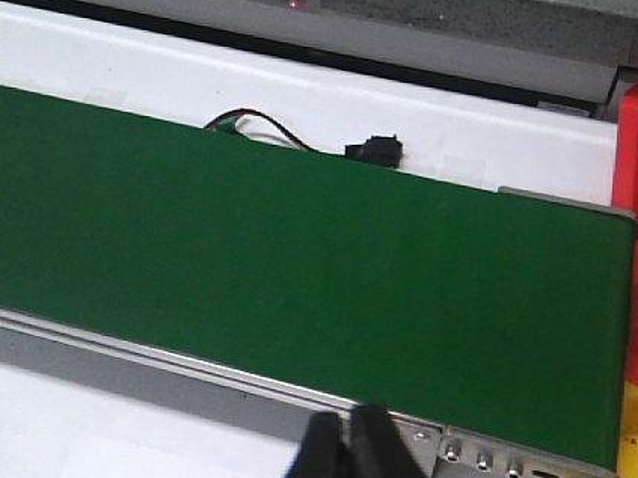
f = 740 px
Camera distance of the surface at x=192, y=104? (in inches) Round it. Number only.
23
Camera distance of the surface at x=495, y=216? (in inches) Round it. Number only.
16
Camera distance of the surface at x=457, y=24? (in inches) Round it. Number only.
21
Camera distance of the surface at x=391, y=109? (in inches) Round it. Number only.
22
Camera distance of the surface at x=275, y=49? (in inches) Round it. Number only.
24
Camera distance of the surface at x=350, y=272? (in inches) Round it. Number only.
15
